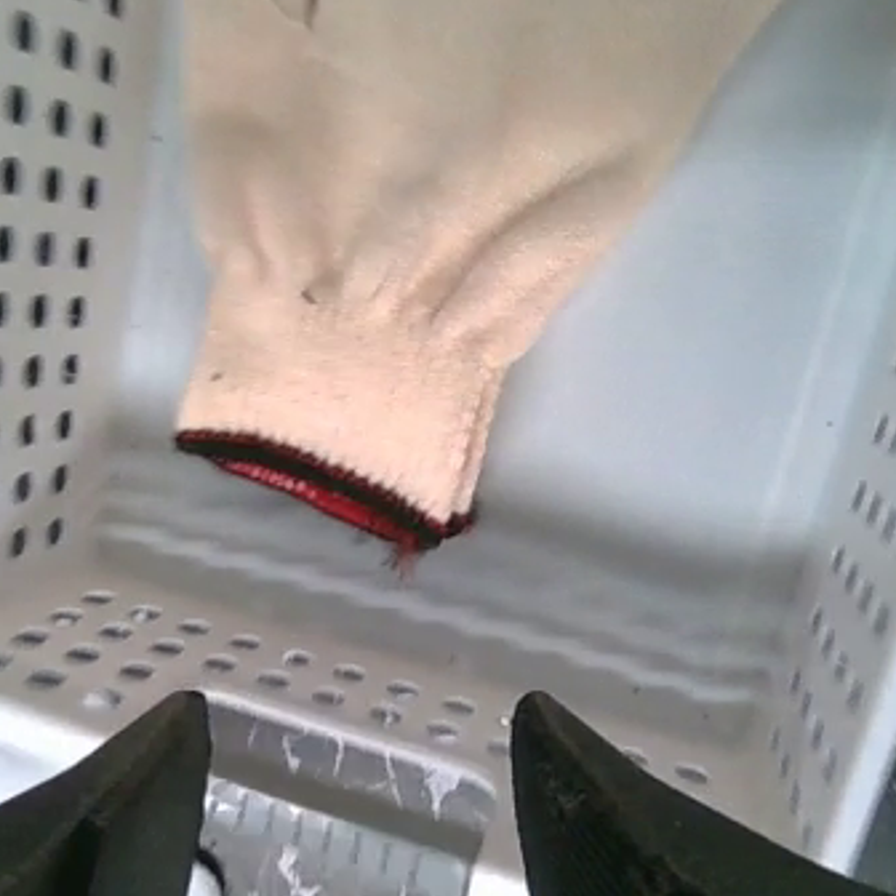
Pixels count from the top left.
For the fingers to line up with the orange-cuffed white knit glove located at <438, 113>, the hand should shift 1.6 centimetres to the right.
Projected onto the approach axis, the distance from the fingertips to the orange-cuffed white knit glove located at <438, 113> comes to 15.2 centimetres.
The horizontal offset in the image from the tool tip to the basket located at <753, 438> is 9.2 centimetres to the right.
The approach-axis offset between the TCP and the basket located at <753, 438> is 10.5 centimetres.
